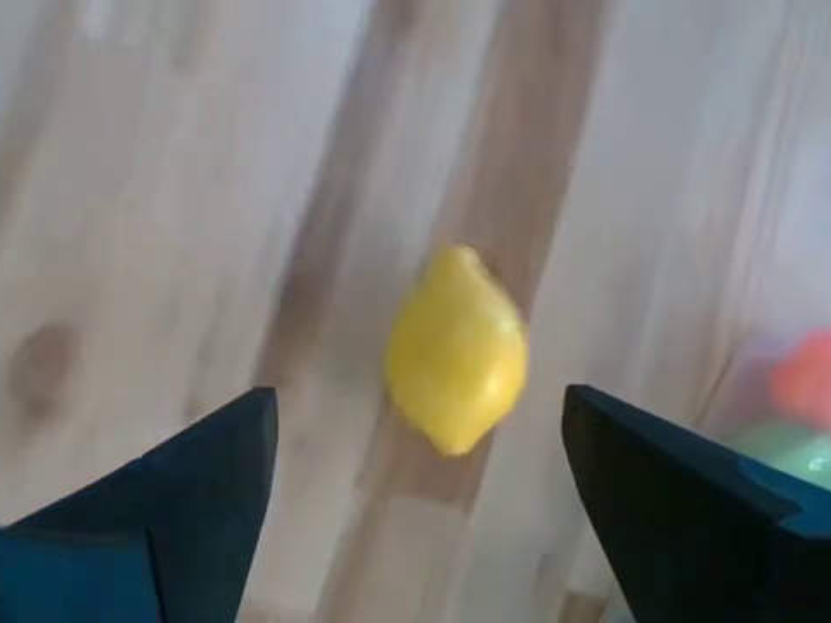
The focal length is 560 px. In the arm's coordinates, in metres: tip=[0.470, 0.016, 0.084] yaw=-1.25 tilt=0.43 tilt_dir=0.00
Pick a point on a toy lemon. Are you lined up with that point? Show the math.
Toy lemon: pixel (456, 352)
Where the gripper would land: (363, 378)
Offset right in the image ≈ 0.024 m
Offset up in the image ≈ 0.010 m
Image right, in the arm's axes = (cos(yaw), sin(yaw)) = (cos(-1.25), sin(-1.25)) = (0.315, -0.949)
Image up, in the arm's axes = (-sin(yaw), cos(yaw)) = (0.949, 0.315)
Move = offset right × image right + offset up × image up = 0.024 × (0.315, -0.949) + 0.010 × (0.949, 0.315) = (0.017, -0.020) m
New position = tip + move = (0.470, 0.016) + (0.017, -0.020) = (0.487, -0.004) m
Distance to move = √(0.017² + (-0.020)²) = 0.026 m
Lined up (within 0.02 m)? 0.026 ≥ 0.02, so no
